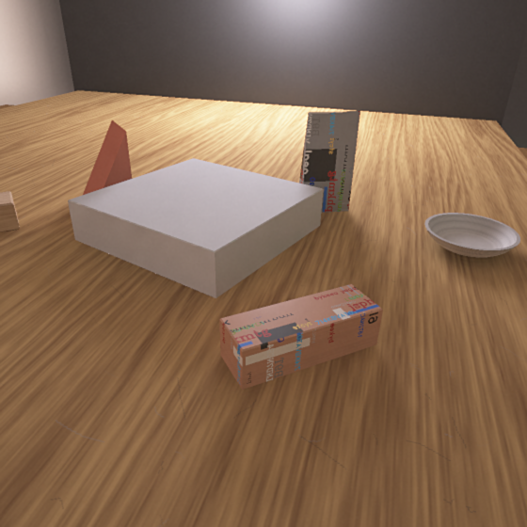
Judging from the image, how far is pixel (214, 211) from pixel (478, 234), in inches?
10
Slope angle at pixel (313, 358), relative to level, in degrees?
90
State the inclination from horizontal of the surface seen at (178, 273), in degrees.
90
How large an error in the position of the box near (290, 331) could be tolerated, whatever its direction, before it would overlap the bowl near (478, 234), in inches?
5
